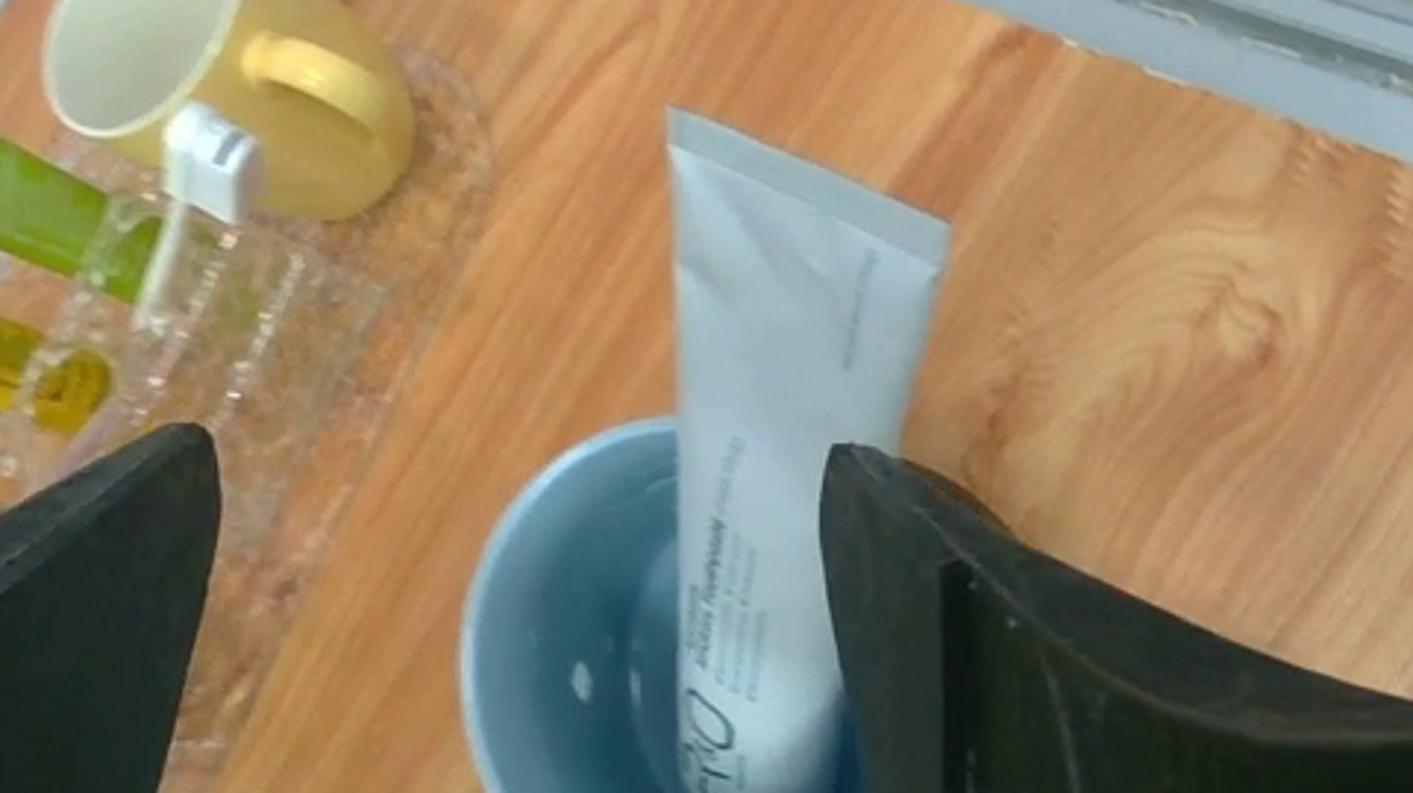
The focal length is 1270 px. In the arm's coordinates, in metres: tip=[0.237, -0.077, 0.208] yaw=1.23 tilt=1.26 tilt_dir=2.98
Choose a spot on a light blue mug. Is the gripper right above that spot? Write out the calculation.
Light blue mug: pixel (571, 615)
Spot straight below the gripper: (731, 540)
Gap right in the picture ≈ -0.052 m
Gap up in the picture ≈ -0.006 m
Picture right, in the arm's axes = (cos(yaw), sin(yaw)) = (cos(1.23), sin(1.23)) = (0.334, 0.942)
Picture up, in the arm's axes = (-sin(yaw), cos(yaw)) = (-0.942, 0.334)
Move = gap right × picture right + gap up × picture up = -0.052 × (0.334, 0.942) + (-0.006) × (-0.942, 0.334) = (-0.012, -0.051) m
Goal = tip + move = (0.237, -0.077) + (-0.012, -0.051) = (0.225, -0.128) m
Distance to move = √((-0.012)² + (-0.051)²) = 0.052 m
Lined up (within 0.02 m)? 0.052 ≥ 0.02, so no
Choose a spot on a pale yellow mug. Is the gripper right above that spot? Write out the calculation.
Pale yellow mug: pixel (268, 51)
Spot straight below the gripper: (731, 540)
Gap right in the picture ≈ -0.141 m
Gap up in the picture ≈ 0.149 m
Picture right, in the arm's axes = (cos(yaw), sin(yaw)) = (cos(1.23), sin(1.23)) = (0.334, 0.942)
Picture up, in the arm's axes = (-sin(yaw), cos(yaw)) = (-0.942, 0.334)
Move = gap right × picture right + gap up × picture up = -0.141 × (0.334, 0.942) + 0.149 × (-0.942, 0.334) = (-0.187, -0.083) m
Goal = tip + move = (0.237, -0.077) + (-0.187, -0.083) = (0.050, -0.160) m
Distance to move = √((-0.187)² + (-0.083)²) = 0.205 m
Lined up (within 0.02 m)? 0.205 ≥ 0.02, so no
